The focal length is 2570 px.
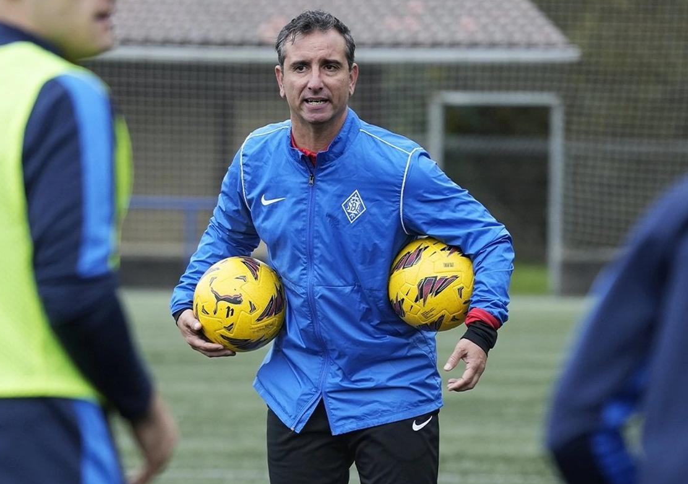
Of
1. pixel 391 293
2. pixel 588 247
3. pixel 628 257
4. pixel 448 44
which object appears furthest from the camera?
pixel 588 247

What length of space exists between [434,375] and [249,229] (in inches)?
37.2

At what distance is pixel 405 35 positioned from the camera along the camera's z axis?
36222 millimetres

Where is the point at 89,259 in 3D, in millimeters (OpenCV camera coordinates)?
(-447, 31, 4520)

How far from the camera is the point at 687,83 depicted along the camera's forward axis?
1633 inches

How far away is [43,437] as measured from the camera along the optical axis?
4652 millimetres

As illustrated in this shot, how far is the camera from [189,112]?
40.5m

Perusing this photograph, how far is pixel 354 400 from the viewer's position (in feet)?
28.9

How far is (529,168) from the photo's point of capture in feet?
181

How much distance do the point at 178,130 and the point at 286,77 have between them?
104 feet

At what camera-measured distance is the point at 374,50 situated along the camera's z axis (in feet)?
115

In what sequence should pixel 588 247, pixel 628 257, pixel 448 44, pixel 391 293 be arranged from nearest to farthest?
pixel 628 257, pixel 391 293, pixel 448 44, pixel 588 247

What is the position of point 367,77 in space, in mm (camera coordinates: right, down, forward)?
(347, -2465, 38472)

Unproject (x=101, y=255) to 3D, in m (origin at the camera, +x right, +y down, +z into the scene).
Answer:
(-0.43, 0.02, 4.57)

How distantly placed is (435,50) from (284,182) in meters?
25.9

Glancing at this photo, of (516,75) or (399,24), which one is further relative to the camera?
(516,75)

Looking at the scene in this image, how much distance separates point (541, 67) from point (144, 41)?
35.2ft

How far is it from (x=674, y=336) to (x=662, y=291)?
0.53ft

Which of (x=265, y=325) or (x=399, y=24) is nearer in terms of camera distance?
(x=265, y=325)

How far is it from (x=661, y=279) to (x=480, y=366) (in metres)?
4.42

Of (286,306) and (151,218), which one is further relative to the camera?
(151,218)

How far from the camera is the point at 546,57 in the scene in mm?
35127

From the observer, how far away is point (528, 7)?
37503mm
